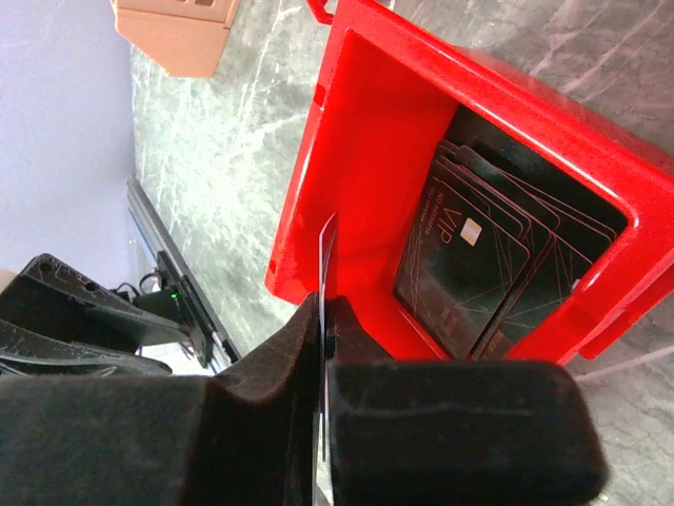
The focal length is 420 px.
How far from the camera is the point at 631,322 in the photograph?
0.10 meters

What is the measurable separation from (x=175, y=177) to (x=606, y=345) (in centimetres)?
54.4

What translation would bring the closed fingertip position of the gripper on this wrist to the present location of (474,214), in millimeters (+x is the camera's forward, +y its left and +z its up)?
(31, -59, 32)

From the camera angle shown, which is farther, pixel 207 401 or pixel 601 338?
pixel 601 338

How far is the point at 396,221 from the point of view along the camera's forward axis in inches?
8.72

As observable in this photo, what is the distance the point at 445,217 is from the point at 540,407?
16.7 centimetres

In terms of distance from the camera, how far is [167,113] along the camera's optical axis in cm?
52.1

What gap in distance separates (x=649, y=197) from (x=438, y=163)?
118 mm

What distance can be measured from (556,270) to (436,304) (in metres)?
0.07

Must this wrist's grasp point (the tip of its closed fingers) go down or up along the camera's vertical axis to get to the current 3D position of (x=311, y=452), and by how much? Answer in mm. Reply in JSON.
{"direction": "down", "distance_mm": 18}

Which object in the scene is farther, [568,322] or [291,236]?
[291,236]

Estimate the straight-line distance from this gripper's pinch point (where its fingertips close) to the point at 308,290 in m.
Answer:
0.07

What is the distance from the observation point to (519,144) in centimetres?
16.5

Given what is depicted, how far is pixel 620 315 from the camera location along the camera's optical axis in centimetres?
9.4

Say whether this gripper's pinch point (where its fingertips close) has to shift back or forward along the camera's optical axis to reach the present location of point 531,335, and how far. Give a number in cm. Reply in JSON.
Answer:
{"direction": "back", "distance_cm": 4.4}

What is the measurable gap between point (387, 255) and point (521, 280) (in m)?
0.09

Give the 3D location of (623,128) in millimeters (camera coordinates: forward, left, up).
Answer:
(146, -99, 43)

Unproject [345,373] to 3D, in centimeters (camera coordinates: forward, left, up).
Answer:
(3.4, 0.0, -1.0)

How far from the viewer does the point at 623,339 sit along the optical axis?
0.16m

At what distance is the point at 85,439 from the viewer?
3.1 centimetres

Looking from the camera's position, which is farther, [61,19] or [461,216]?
[61,19]

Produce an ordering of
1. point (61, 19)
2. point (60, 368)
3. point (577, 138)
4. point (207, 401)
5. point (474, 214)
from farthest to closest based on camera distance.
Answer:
point (61, 19) → point (60, 368) → point (474, 214) → point (577, 138) → point (207, 401)

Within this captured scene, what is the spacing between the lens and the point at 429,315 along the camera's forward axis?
0.740ft

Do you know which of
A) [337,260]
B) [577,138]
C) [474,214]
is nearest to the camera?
[577,138]

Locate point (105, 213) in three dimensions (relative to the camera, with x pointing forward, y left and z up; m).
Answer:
(0.767, 0.446, 0.068)

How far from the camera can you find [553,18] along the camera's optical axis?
0.16 m

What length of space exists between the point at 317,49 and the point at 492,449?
11.04 inches
